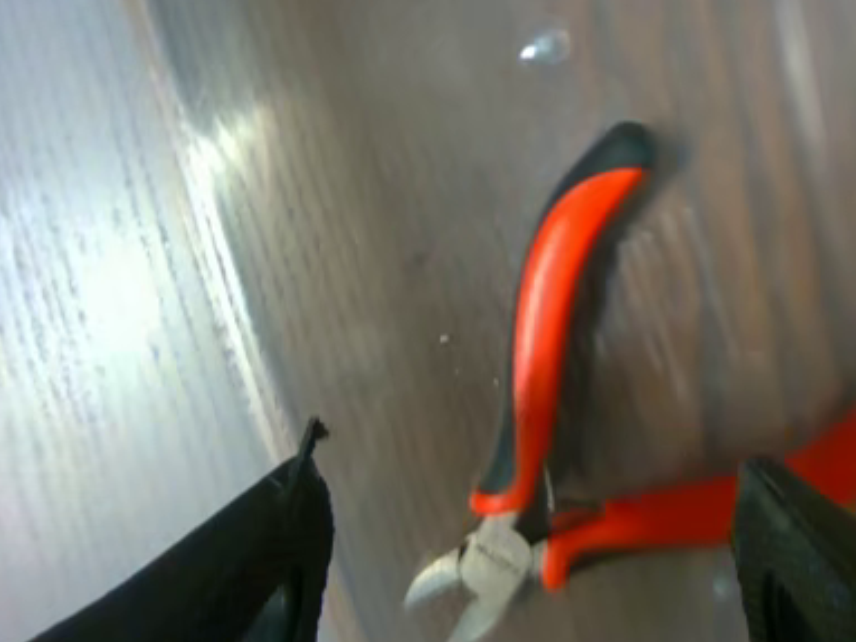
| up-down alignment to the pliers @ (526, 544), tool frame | 0.046 meters down |
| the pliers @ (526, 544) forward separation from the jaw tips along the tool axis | 0.038 meters |
